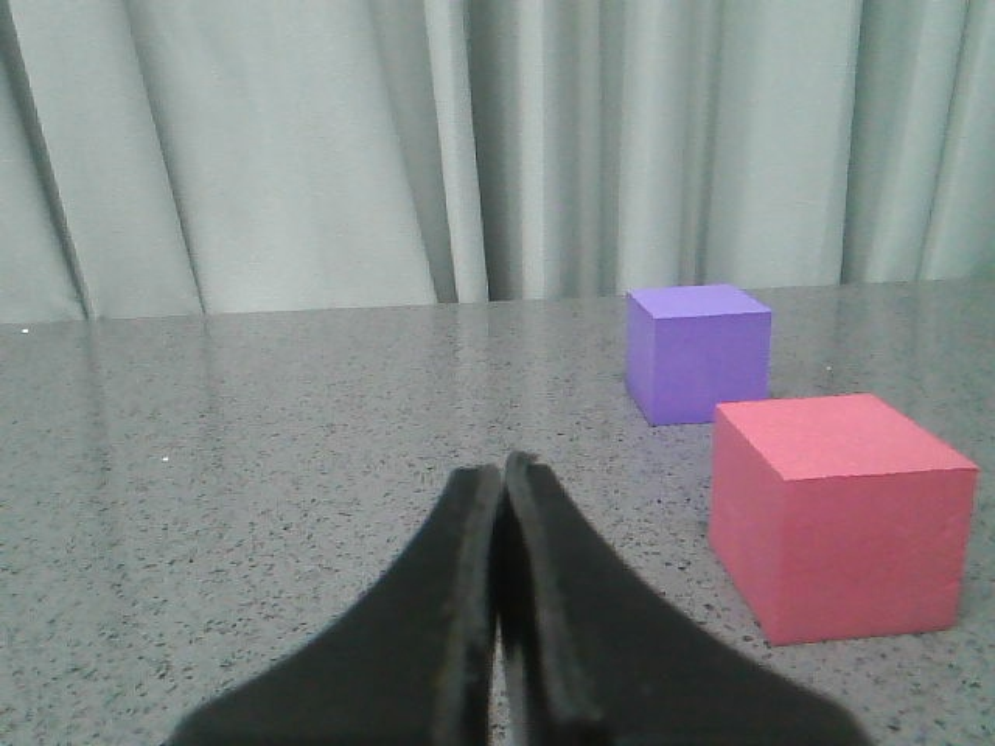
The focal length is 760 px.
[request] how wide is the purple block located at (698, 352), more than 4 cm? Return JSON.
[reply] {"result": true}
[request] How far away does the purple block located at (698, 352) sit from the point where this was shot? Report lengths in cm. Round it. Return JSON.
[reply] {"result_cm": 39}
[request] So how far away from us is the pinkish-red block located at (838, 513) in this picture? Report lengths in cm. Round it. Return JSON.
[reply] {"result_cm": 23}
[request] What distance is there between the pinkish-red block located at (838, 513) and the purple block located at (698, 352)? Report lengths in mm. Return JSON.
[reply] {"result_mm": 167}
